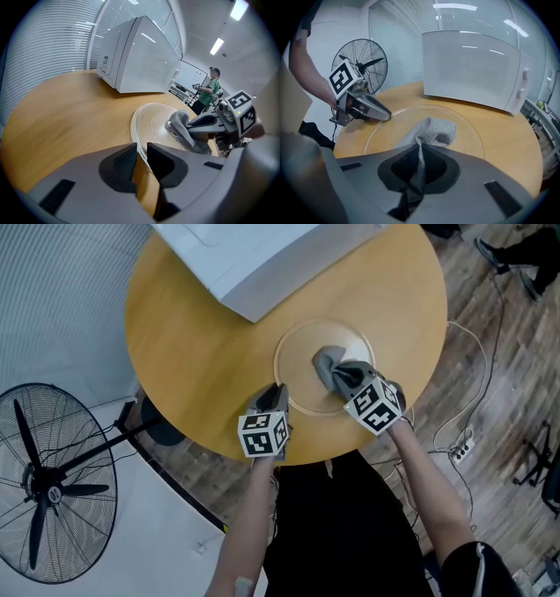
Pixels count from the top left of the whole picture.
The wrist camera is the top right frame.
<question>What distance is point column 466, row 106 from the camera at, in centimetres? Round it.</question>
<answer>23 cm</answer>
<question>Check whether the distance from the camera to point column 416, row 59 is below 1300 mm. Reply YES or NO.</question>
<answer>YES</answer>
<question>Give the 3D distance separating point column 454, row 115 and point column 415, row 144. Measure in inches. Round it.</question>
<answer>6 in</answer>
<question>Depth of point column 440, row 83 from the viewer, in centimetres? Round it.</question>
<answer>23 cm</answer>
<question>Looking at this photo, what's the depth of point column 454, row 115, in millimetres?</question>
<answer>184 mm</answer>
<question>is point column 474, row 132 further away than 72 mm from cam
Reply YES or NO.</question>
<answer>YES</answer>
